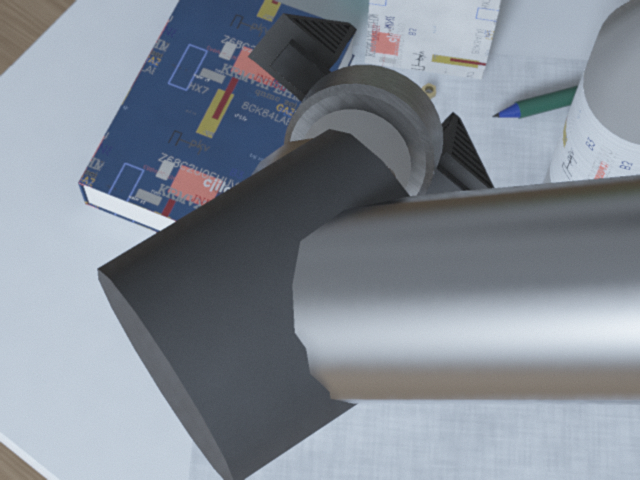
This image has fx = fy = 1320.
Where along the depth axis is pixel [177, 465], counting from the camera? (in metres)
Around 0.813 meters.

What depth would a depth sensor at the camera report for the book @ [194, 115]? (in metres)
Depth: 0.875 meters.

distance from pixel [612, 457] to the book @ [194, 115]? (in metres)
~0.346 meters

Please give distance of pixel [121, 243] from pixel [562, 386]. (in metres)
Close to 0.539 meters.

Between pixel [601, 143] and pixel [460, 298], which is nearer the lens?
pixel [460, 298]

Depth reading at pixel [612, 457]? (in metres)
Depth: 0.818 meters.

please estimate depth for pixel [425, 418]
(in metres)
Maybe 0.827 meters.

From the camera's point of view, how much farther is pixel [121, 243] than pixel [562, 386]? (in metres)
Pixel [121, 243] is farther by 0.500 meters.

